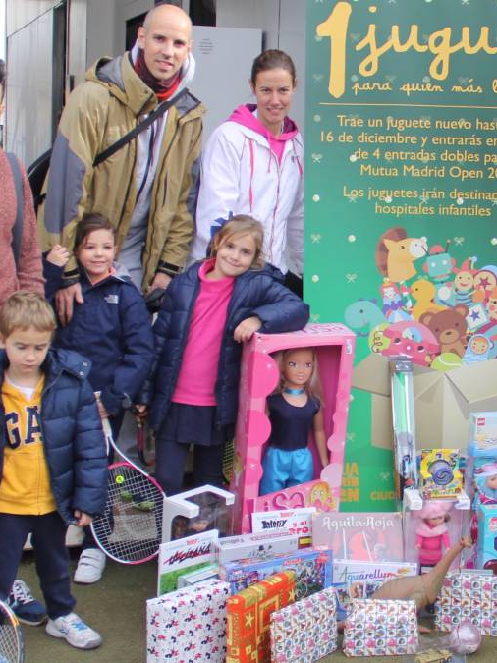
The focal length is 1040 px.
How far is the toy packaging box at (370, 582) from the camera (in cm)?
406.6
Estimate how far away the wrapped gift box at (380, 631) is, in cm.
380.1
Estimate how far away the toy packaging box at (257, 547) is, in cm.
388.7
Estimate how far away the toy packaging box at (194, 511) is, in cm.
405.5
